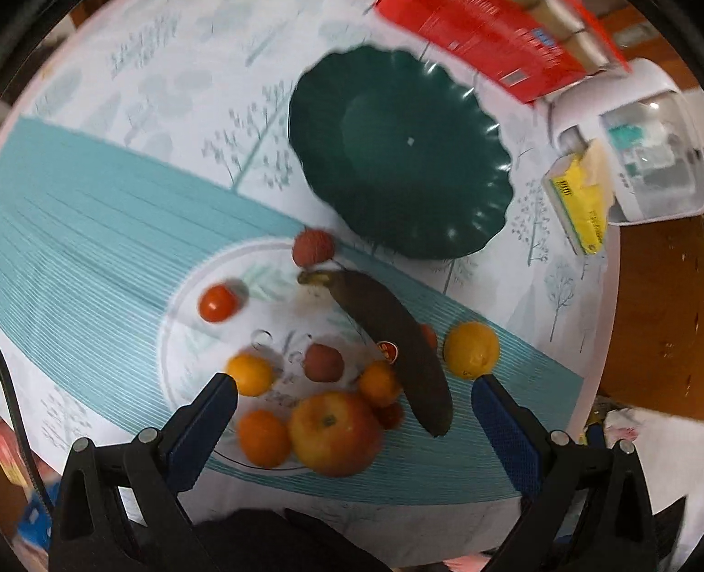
depth from camera for the point at (271, 330)
0.212 m
What is the distance between the camera and the point at (242, 440)?
0.172 m
Need to know the nearer one: the point at (390, 186) or the point at (134, 352).
the point at (134, 352)
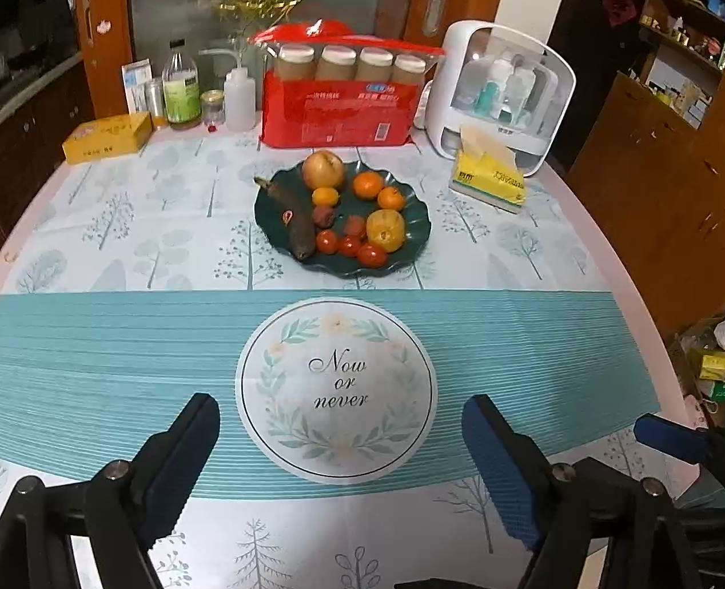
depth from camera for the point at (269, 282)
0.402 m
What is the distance between the camera and the point at (95, 162)?
0.509 m
Need to know the nearer one: the point at (317, 512) or the point at (391, 96).
the point at (317, 512)
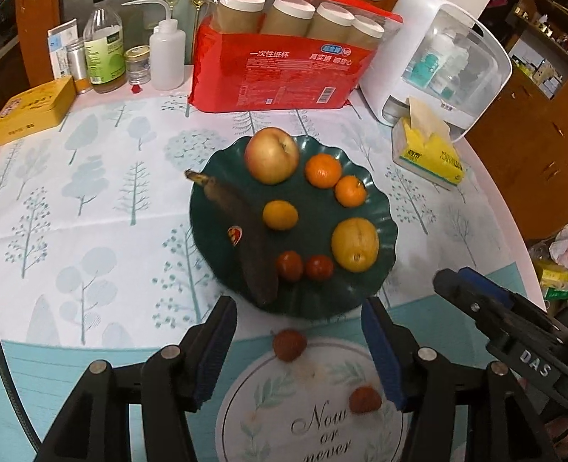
depth from camera for the point at (276, 111)
0.406 m
What is the distance between the camera and the point at (464, 386)?
0.057 m
Need to know the nearer one: the point at (269, 162) or the point at (498, 252).
the point at (269, 162)
